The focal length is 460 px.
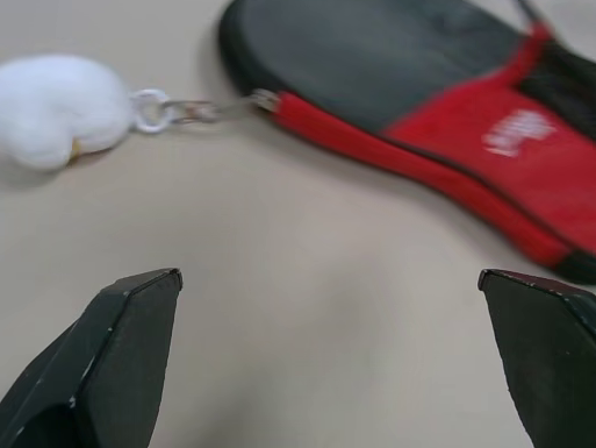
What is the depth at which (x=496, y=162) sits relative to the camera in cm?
20.8

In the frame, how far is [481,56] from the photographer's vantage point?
0.25 metres

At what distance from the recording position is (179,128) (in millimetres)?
215

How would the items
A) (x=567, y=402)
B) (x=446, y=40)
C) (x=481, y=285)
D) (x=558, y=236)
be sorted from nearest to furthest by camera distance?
(x=567, y=402) < (x=481, y=285) < (x=558, y=236) < (x=446, y=40)

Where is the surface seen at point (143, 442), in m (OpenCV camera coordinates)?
(-0.026, 0.037, 0.075)

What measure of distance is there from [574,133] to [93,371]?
0.24m

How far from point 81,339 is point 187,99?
18.1 cm

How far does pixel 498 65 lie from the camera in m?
0.25

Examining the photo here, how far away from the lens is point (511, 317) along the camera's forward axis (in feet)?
0.30

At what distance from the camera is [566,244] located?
7.39 inches

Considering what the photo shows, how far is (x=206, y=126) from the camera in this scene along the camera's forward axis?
8.57 inches

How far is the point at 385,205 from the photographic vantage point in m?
0.21

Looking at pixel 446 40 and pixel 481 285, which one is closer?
pixel 481 285

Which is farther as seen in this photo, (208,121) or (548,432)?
(208,121)

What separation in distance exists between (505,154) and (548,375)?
0.16m

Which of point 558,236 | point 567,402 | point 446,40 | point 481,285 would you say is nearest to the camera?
point 567,402

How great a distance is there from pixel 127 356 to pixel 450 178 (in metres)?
0.17

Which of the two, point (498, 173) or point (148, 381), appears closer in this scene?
point (148, 381)

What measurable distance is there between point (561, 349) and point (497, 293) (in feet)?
0.08

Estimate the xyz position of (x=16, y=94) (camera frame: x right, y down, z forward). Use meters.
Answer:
(-0.103, -0.047, 0.167)

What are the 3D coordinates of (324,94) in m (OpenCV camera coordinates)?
(0.012, -0.060, 0.217)

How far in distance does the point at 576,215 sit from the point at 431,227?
6.1 centimetres

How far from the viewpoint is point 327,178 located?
0.21 m
